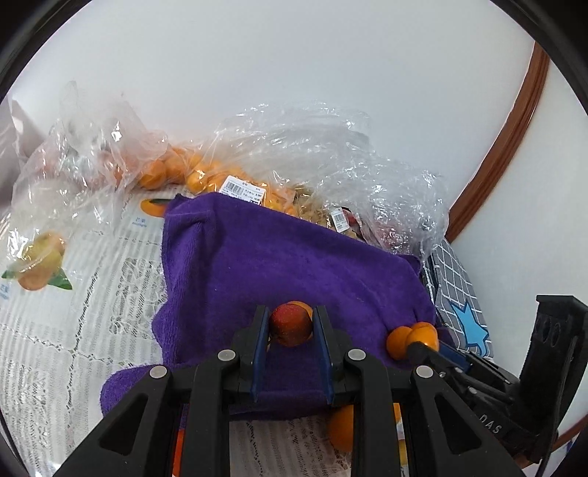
1. Depth estimate for the surface at (207, 386), please.
Approximately 60 mm.
2. Less than 200 mm between the lens and the surface at (130, 299)? Reply YES or NO.
YES
3. How far from the surface at (365, 212) is the surface at (331, 201)?
Just about 68 mm.
4. Please identify which of the surface at (266, 202) and the surface at (365, 212) is nearest the camera.
The surface at (266, 202) is in front.
5. What's the distance to the surface at (401, 100) from the camera position?
The camera is 330 mm from the surface at (401, 100).
6. how far away is the surface at (266, 202) from the surface at (207, 386)
My estimate is 256 mm.
7. i need the depth for the surface at (338, 339)
Maybe 91 mm.
